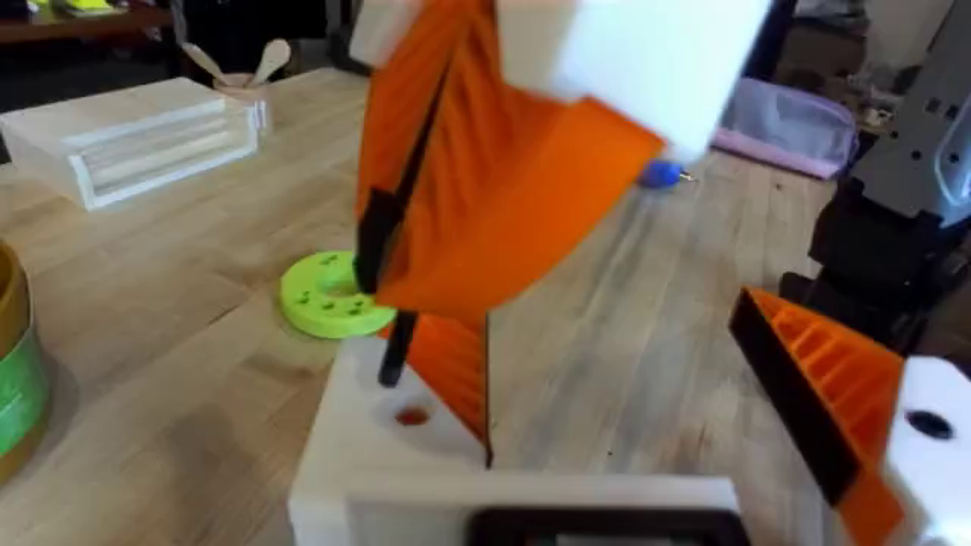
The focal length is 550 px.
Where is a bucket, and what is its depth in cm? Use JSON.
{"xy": [21, 372], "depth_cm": 27.3}
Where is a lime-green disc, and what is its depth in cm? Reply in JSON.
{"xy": [328, 310], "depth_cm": 40.2}
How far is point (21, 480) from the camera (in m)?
0.294
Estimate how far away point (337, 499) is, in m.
0.067
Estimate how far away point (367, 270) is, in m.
0.148
